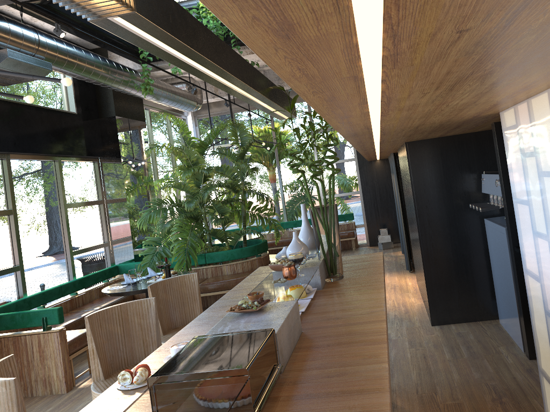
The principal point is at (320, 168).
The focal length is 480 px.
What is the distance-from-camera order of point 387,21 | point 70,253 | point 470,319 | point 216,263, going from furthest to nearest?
point 216,263, point 70,253, point 470,319, point 387,21

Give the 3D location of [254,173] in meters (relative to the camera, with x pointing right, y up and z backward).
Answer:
(-1.07, -0.08, -7.75)

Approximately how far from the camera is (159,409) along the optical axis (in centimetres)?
129

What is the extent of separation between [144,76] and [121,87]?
40 centimetres

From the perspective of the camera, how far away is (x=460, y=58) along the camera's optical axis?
1308 millimetres

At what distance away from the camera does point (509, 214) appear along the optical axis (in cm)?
404

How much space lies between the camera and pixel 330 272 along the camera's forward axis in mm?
3246

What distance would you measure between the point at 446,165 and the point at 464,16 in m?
4.39

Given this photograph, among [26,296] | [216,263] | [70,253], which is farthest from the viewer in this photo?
[216,263]

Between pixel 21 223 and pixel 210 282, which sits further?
pixel 210 282

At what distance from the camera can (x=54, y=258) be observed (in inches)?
260

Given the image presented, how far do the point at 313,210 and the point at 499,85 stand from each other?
5.46ft

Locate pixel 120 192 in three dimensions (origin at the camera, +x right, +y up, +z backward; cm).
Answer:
(-329, -41, -786)

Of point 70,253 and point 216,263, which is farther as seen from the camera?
point 216,263

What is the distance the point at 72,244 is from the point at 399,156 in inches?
196

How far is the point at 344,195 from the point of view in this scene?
11.6 metres

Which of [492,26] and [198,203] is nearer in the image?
[492,26]

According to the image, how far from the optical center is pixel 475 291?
5131mm

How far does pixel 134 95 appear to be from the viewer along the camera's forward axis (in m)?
7.61

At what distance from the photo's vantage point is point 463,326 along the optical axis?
5024mm

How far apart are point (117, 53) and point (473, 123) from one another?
5.55 metres

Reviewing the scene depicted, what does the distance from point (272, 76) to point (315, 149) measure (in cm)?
205

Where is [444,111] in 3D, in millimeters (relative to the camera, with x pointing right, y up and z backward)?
(684, 310, -2633)
